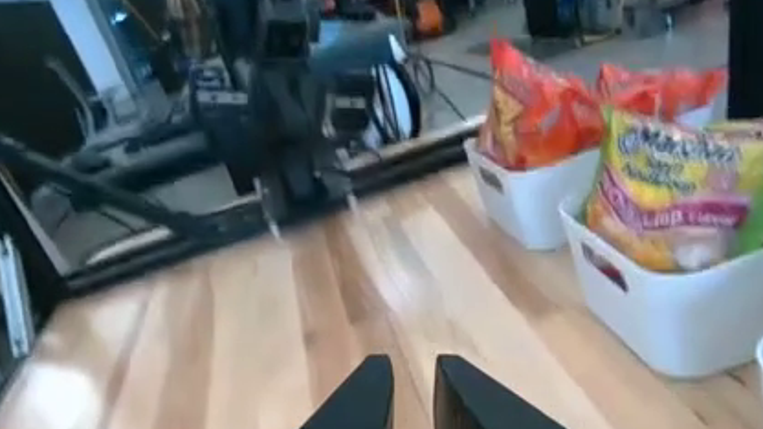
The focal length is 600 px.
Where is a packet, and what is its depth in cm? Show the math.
Location: (694, 186)
Opposite edges: (687, 270), (710, 131)
Size in the image = sqrt((710 - 687)^2 + (270 - 131)^2) = 141 px
Real size ≈ 8.1 cm
Distance from the camera = focal length * real size / size in the image = 600 * 8.1 / 141 = 34.5 cm
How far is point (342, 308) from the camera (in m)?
0.537
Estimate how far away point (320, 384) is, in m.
0.453
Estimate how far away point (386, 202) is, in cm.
71.2
